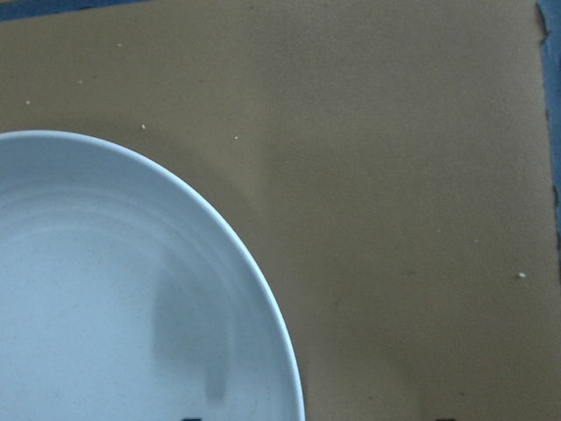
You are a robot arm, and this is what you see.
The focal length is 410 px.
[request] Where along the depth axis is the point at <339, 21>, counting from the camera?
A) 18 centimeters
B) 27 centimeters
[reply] A)
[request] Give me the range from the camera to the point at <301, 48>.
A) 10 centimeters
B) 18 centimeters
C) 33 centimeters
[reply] B)
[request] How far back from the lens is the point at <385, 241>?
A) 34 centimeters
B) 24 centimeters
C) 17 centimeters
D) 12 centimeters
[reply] C)
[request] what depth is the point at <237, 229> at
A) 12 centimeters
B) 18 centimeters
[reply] B)
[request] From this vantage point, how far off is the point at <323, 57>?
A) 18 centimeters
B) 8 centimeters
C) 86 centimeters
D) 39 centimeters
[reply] A)
